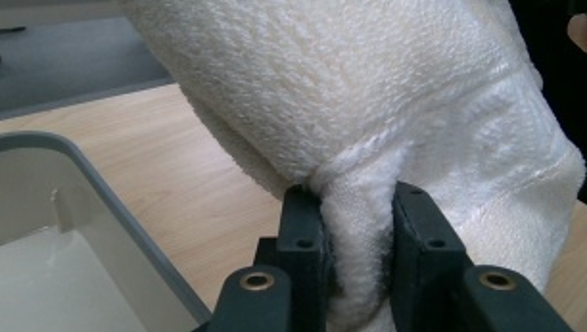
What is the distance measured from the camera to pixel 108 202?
0.855 feet

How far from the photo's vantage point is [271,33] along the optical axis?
8.7 centimetres

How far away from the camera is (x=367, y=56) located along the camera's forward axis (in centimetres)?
9.5

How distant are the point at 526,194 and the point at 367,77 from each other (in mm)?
67

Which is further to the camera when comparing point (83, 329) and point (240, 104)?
point (83, 329)

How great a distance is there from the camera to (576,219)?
0.442m

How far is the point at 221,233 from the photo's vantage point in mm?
365

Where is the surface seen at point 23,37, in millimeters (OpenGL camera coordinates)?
(-1161, 552, -1874)

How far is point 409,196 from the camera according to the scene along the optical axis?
0.092 m

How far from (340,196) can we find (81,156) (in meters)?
0.247

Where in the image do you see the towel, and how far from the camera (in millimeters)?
(365, 250), 88 millimeters

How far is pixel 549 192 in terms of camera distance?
0.416 feet

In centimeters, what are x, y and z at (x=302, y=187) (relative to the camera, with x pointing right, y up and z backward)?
(0.2, -0.5, -9.7)

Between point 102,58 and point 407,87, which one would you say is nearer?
point 407,87

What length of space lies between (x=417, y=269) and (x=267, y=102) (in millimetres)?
45

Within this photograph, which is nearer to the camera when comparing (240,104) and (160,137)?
(240,104)

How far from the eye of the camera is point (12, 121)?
0.452 m
